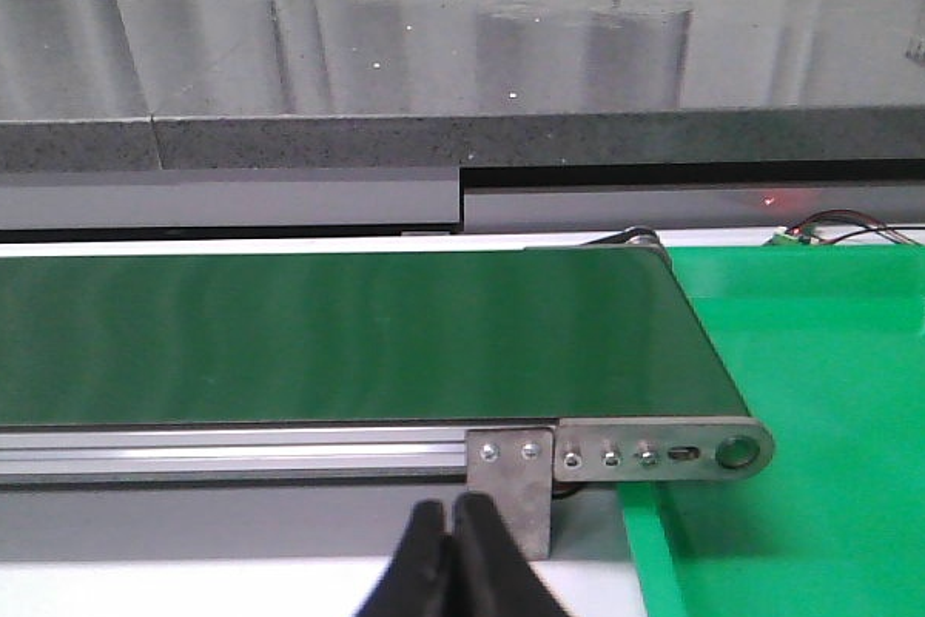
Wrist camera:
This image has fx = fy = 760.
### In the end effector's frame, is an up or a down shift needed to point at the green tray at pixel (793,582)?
In gripper coordinates, the vertical direction toward the green tray at pixel (793,582) is down.

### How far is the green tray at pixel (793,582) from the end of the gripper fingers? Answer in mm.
Around 239 mm to the green tray at pixel (793,582).

